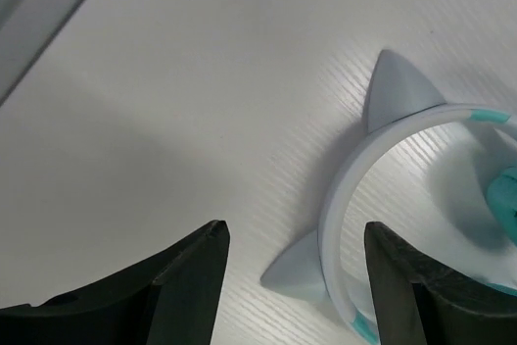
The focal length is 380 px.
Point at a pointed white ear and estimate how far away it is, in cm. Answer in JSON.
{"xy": [400, 92], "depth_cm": 24.5}
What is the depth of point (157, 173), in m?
0.23
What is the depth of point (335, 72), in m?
0.23
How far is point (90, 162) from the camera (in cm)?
21.6
